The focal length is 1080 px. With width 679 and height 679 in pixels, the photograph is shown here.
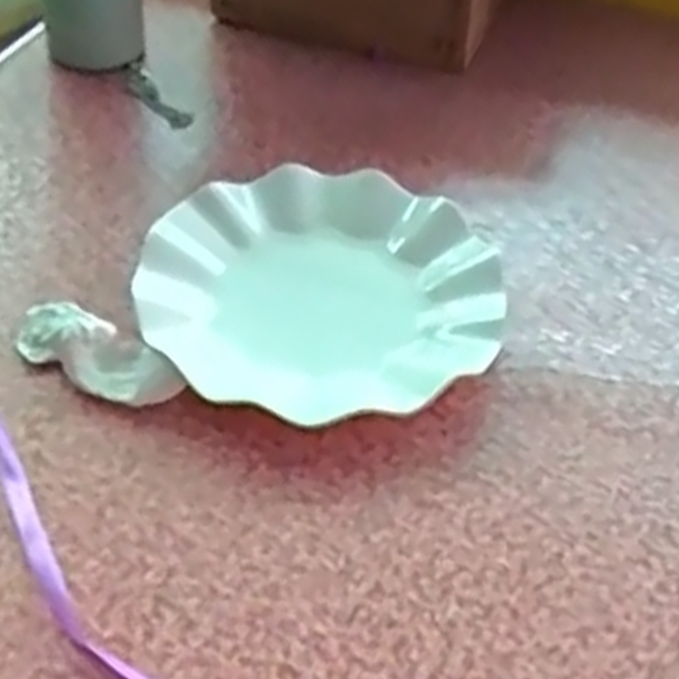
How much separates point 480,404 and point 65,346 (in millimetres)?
199

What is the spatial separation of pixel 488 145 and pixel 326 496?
293 millimetres

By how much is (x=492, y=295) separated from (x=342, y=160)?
155 millimetres

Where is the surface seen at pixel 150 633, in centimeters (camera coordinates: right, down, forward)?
(-7.3, 11.2, 43.6)

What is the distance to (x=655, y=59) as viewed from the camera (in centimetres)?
75.7

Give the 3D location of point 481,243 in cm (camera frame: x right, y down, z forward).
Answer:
(7.6, -5.2, 57.8)

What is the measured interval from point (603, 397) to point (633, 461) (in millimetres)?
39

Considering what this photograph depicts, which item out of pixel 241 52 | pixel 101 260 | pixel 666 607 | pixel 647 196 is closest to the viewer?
pixel 666 607

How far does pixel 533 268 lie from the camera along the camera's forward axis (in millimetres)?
598

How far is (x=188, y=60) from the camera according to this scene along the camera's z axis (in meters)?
0.733

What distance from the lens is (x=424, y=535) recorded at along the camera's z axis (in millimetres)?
474

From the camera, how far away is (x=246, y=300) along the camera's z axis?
0.557 meters

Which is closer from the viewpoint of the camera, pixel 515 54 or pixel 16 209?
pixel 16 209

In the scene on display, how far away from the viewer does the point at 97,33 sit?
683mm

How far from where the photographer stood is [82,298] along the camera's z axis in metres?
0.570

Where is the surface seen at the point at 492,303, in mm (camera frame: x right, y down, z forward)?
(78, -19, 549)

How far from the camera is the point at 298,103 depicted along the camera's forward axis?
0.703 metres

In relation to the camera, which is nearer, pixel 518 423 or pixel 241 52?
pixel 518 423

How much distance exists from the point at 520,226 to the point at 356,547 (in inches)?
9.44

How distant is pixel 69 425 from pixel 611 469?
0.250 metres

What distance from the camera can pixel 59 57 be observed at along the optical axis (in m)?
0.695

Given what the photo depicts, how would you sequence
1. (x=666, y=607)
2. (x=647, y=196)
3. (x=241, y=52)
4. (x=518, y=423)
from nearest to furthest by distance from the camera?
1. (x=666, y=607)
2. (x=518, y=423)
3. (x=647, y=196)
4. (x=241, y=52)

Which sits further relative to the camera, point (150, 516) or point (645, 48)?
point (645, 48)
